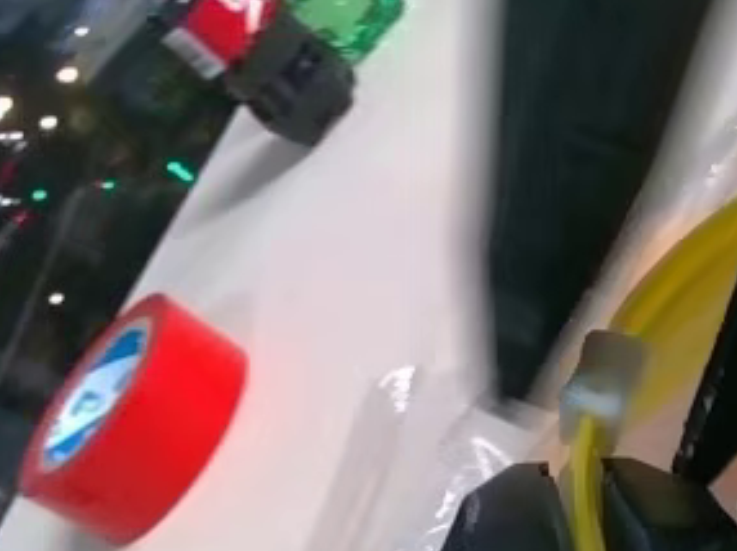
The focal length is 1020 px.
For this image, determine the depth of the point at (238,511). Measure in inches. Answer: roughly 15.4 in
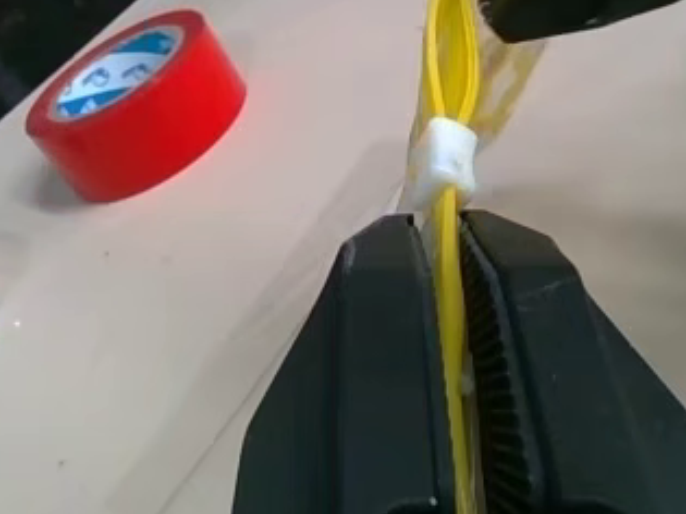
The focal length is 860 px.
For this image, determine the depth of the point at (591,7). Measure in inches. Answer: roughly 5.4 in
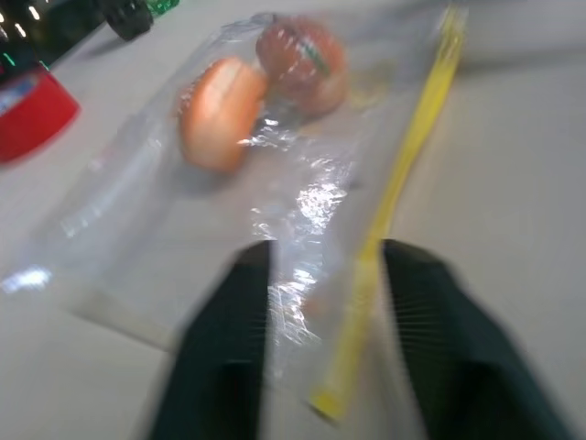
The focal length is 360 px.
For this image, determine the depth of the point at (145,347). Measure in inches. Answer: roughly 5.8 in
